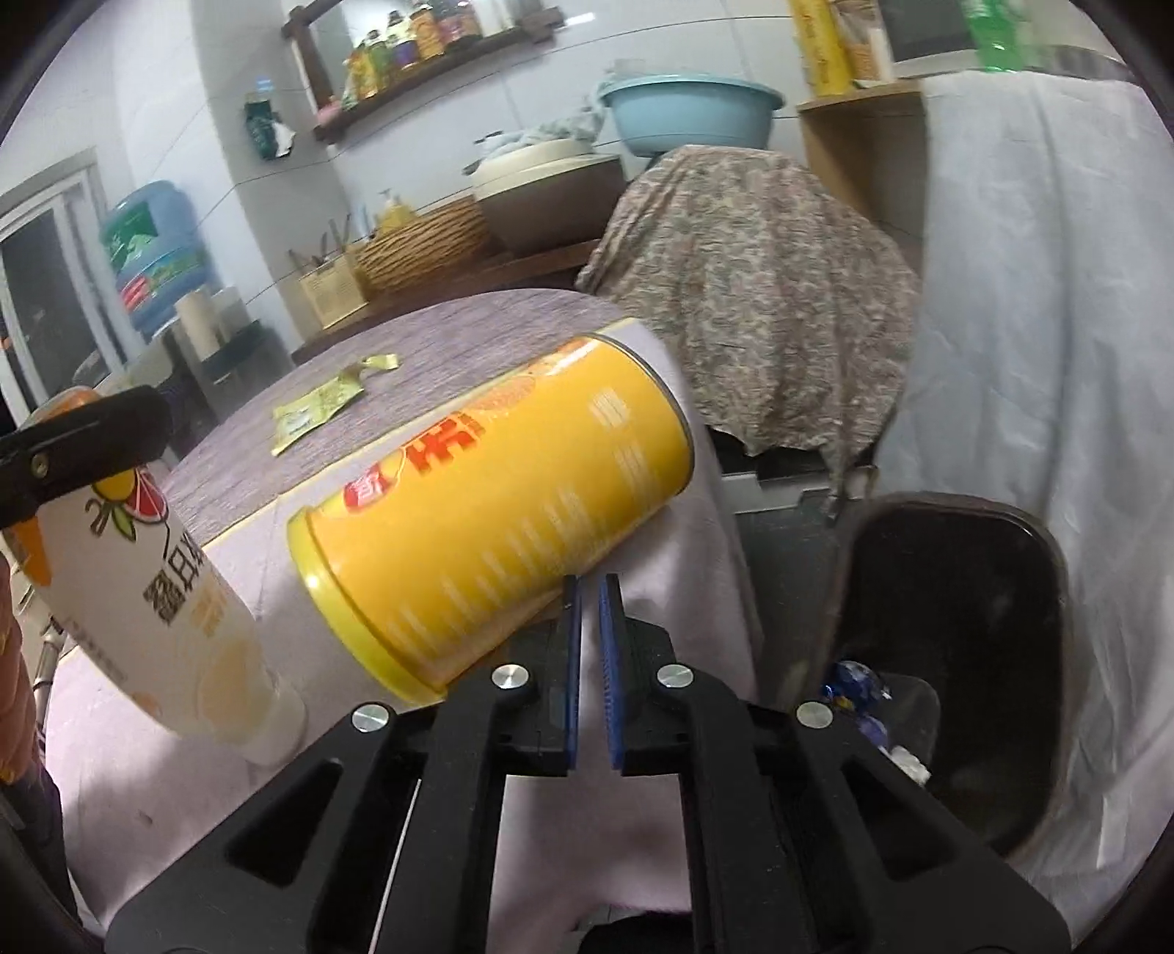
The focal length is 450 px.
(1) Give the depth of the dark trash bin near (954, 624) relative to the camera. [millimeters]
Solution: 334 millimeters or so.
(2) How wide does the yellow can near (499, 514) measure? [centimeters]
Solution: About 5.8 centimeters across.
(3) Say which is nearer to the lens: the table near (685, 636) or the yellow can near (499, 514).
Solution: The yellow can, by the look of it.
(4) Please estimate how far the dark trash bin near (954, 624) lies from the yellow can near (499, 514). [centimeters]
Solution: Best guess: 48.2 centimeters.
